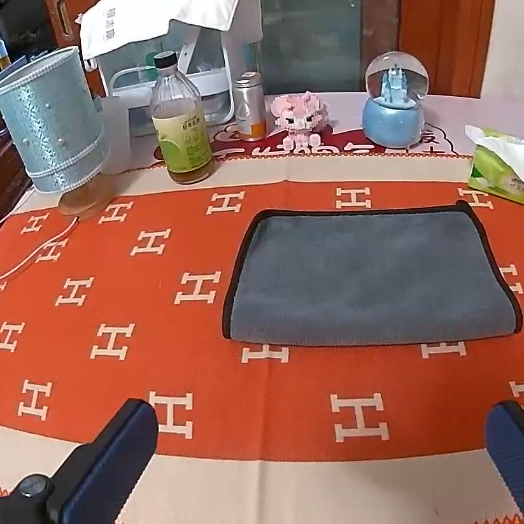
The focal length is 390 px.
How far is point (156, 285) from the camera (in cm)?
43.1
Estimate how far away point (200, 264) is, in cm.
45.0
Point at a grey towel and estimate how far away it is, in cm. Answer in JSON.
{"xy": [416, 276], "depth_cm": 40.9}
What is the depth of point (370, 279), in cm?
41.1
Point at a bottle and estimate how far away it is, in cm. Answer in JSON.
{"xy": [176, 103], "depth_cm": 45.4}
